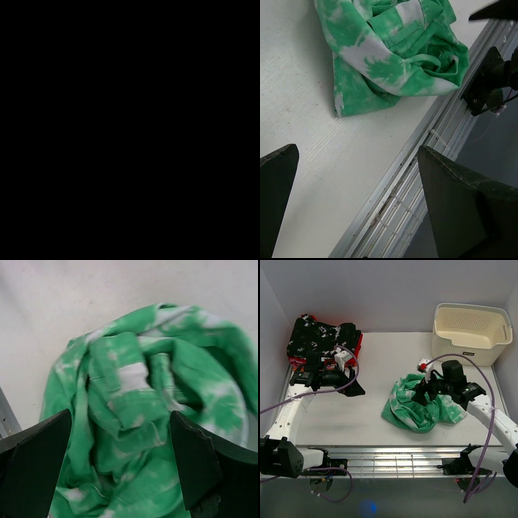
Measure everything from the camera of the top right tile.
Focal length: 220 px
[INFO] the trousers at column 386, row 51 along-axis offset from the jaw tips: 6.3 inches
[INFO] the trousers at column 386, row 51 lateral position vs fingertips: 1.2 inches right
